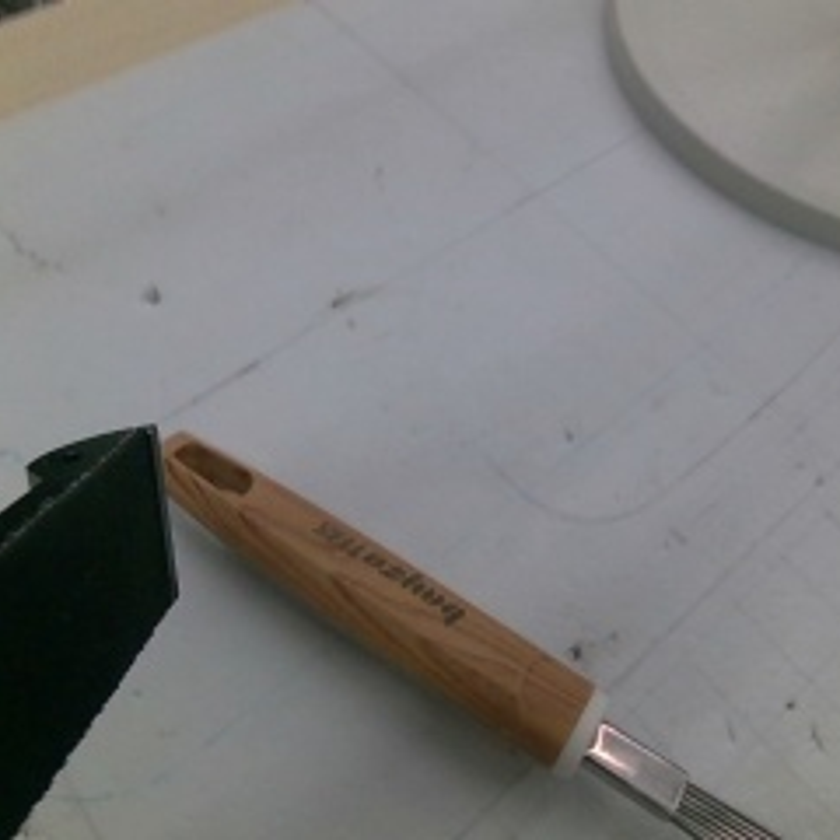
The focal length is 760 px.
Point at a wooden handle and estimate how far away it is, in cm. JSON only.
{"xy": [362, 586], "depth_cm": 16.4}
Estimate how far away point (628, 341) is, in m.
0.23
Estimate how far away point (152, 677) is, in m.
0.17
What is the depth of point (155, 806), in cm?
15.5
